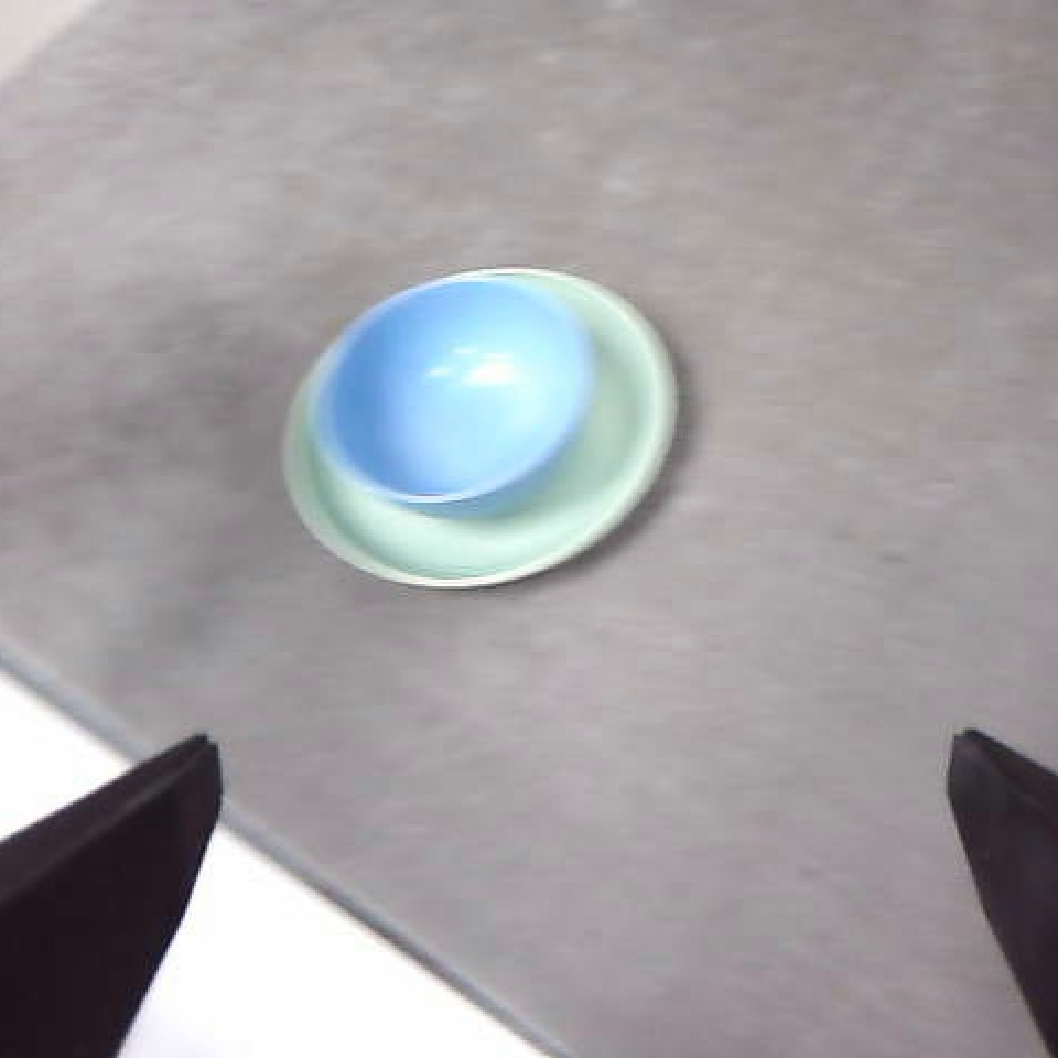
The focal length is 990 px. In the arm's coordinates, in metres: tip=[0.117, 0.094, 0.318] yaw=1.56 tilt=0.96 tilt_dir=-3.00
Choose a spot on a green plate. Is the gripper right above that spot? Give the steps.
Green plate: pixel (613, 461)
Going straight down, the gripper lands at: (755, 1038)
Gap right in the picture ≈ -0.047 m
Gap up in the picture ≈ 0.258 m
Picture right, in the arm's axes = (cos(yaw), sin(yaw)) = (cos(1.56), sin(1.56)) = (0.011, 1.000)
Picture up, in the arm's axes = (-sin(yaw), cos(yaw)) = (-1.000, 0.011)
Move = gap right × picture right + gap up × picture up = -0.047 × (0.011, 1.000) + 0.258 × (-1.000, 0.011) = (-0.259, -0.044) m
New position = tip + move = (0.117, 0.094) + (-0.259, -0.044) = (-0.142, 0.050) m
Distance to move = √((-0.259)² + (-0.044)²) = 0.263 m
Lined up (within 0.02 m)? 0.263 ≥ 0.02, so no
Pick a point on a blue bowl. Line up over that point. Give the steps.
Blue bowl: pixel (450, 395)
Going straight down, the gripper lands at: (755, 1038)
Gap right in the picture ≈ -0.131 m
Gap up in the picture ≈ 0.302 m
Picture right, in the arm's axes = (cos(yaw), sin(yaw)) = (cos(1.56), sin(1.56)) = (0.011, 1.000)
Picture up, in the arm's axes = (-sin(yaw), cos(yaw)) = (-1.000, 0.011)
Move = gap right × picture right + gap up × picture up = -0.131 × (0.011, 1.000) + 0.302 × (-1.000, 0.011) = (-0.303, -0.128) m
New position = tip + move = (0.117, 0.094) + (-0.303, -0.128) = (-0.186, -0.034) m
Distance to move = √((-0.303)² + (-0.128)²) = 0.329 m
Lined up to begin with (within 0.02 m)? 0.329 ≥ 0.02, so no
